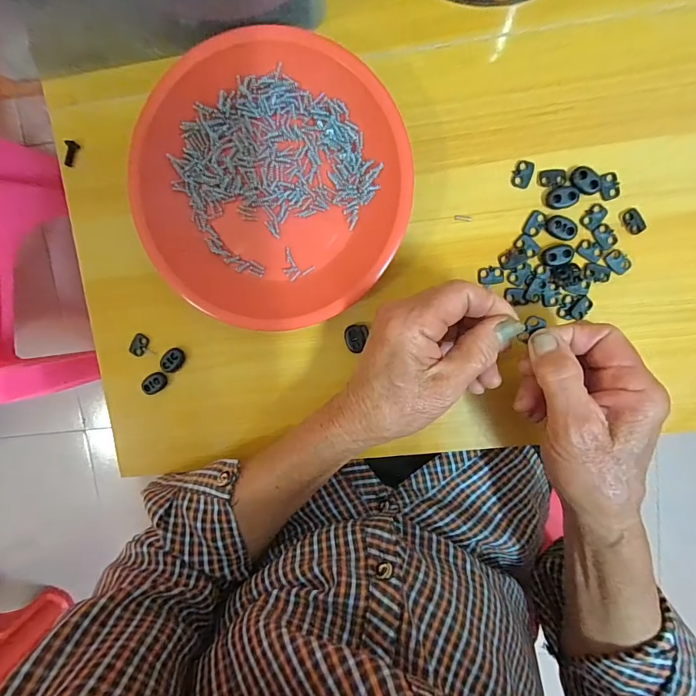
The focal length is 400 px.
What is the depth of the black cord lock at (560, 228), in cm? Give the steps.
Edge pixels: (544, 228), (577, 228)
Actual size: about 2.4 cm
Size in the image = 577 - 544 = 33 px
Depth = focal length * actual size / size in the image = 400 * 2.4 / 33 = 29.1 cm
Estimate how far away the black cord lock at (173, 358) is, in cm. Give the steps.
Edge pixels: (162, 370), (183, 350)
Actual size: about 2.3 cm
Size in the image = sqrt((183 - 162)^2 + (370 - 350)^2) = 29 px
Depth = focal length * actual size / size in the image = 400 * 2.3 / 29 = 31.7 cm
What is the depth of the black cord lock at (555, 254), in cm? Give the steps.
Edge pixels: (540, 259), (574, 252)
Actual size: about 2.5 cm
Size in the image = sqrt((574 - 540)^2 + (259 - 252)^2) = 35 px
Depth = focal length * actual size / size in the image = 400 * 2.5 / 35 = 28.6 cm
